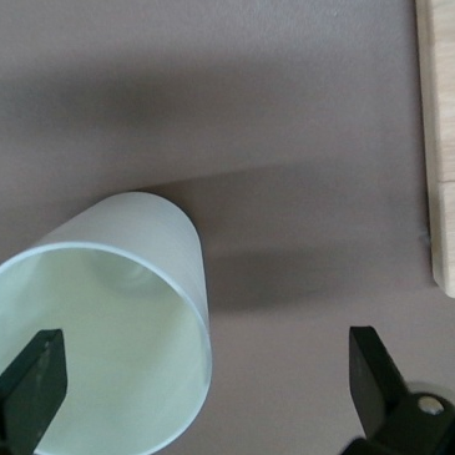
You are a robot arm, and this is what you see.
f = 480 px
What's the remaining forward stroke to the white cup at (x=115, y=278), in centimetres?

about 6.1 cm

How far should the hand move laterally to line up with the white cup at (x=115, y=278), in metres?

0.046 m left

